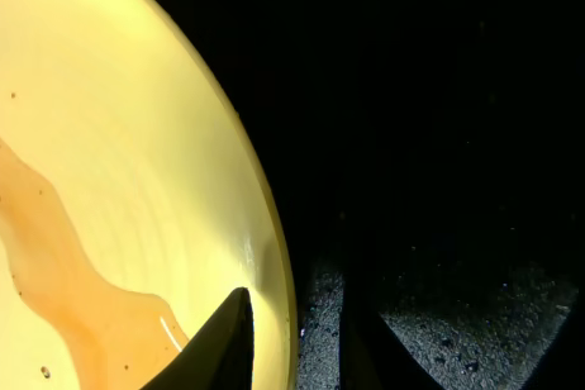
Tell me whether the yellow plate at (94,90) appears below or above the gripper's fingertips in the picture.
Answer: above
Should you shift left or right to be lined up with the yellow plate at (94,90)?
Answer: left
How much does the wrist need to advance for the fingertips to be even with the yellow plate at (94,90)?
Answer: 3.3 cm
